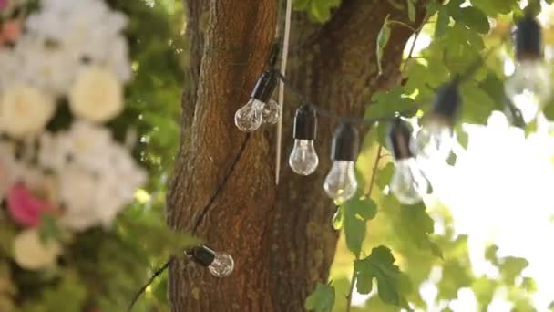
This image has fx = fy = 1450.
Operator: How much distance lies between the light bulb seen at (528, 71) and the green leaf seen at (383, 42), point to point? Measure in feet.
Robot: 1.9
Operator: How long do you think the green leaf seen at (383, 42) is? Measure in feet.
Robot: 0.3
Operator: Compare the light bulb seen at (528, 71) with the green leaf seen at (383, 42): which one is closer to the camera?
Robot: light bulb
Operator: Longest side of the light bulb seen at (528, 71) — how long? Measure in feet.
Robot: 0.4
